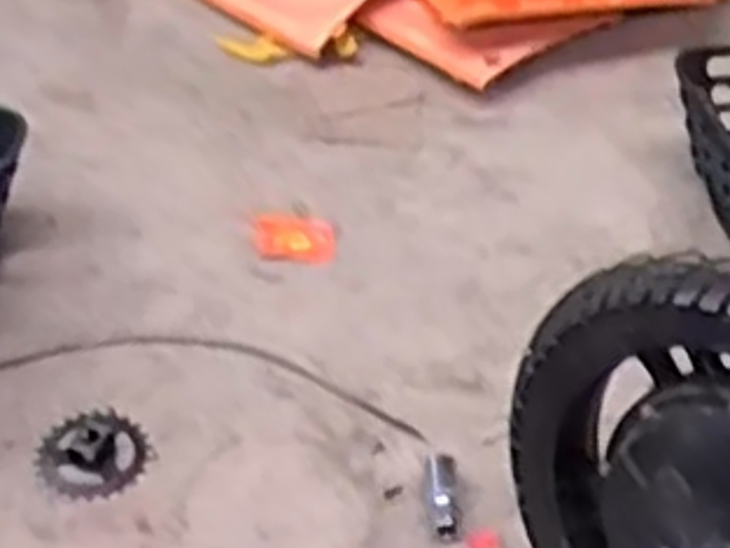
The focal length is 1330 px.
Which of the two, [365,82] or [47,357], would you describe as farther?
[365,82]

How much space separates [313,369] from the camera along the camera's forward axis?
112.8 cm

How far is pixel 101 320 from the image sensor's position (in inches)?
45.06

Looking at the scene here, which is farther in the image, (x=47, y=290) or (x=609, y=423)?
(x=47, y=290)

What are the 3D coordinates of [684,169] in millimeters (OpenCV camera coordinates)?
(331, -109, 1361)

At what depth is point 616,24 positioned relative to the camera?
1505mm

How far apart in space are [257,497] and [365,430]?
0.103 m

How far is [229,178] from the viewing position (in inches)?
53.49

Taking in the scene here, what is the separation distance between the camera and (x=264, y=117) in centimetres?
134.6

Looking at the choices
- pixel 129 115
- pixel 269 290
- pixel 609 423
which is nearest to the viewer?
pixel 609 423

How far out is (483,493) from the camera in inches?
40.69

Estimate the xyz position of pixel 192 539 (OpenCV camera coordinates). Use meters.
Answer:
(-0.129, 0.200, 1.015)

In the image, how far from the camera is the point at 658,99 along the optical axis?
1.426m

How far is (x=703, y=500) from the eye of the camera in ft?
2.507

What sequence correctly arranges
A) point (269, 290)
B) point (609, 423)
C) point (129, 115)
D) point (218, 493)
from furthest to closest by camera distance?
point (129, 115), point (269, 290), point (218, 493), point (609, 423)

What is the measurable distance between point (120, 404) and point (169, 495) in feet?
0.317

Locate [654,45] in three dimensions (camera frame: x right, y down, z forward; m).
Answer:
(0.331, -0.262, 1.506)

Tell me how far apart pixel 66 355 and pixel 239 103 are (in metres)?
0.340

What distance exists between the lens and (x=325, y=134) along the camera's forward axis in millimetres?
1364

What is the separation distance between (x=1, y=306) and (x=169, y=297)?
0.453 ft

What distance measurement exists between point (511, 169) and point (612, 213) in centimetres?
11.6

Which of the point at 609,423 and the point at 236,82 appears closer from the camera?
the point at 609,423

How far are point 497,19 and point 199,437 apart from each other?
1.971 feet
